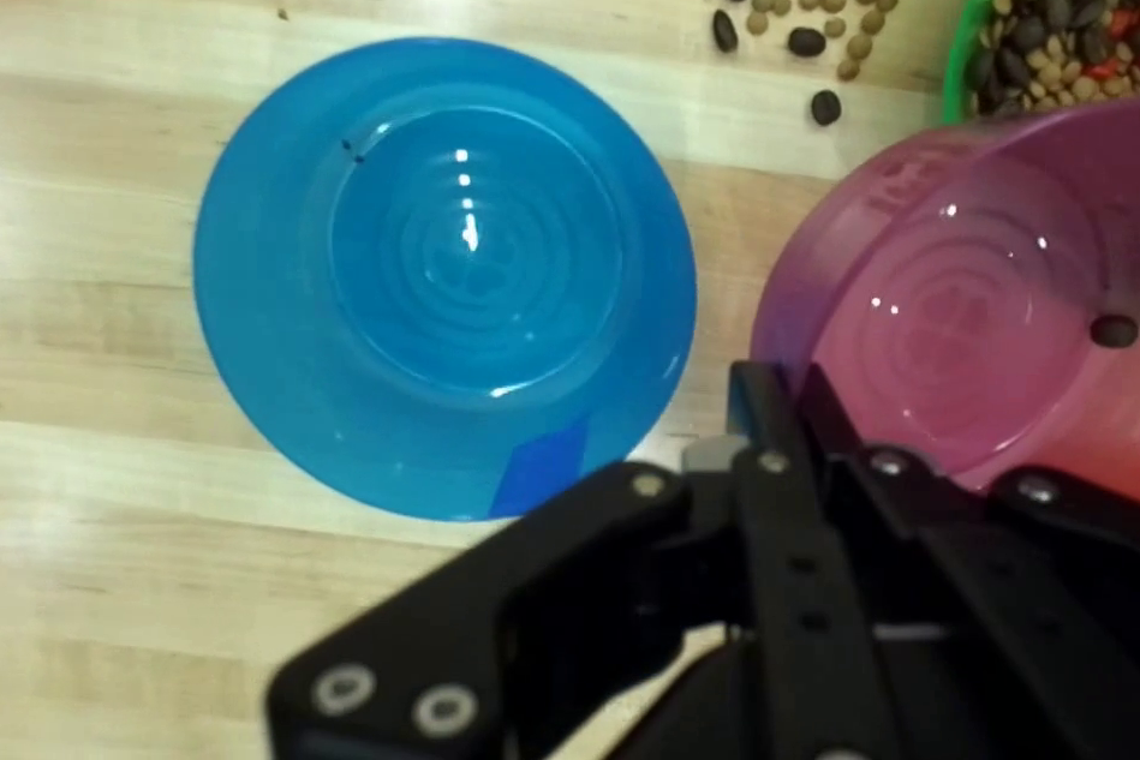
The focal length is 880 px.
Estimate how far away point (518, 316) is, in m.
0.257
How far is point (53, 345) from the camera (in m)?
0.263
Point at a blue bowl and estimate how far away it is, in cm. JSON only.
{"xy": [448, 271], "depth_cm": 25.3}
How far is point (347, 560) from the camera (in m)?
0.284
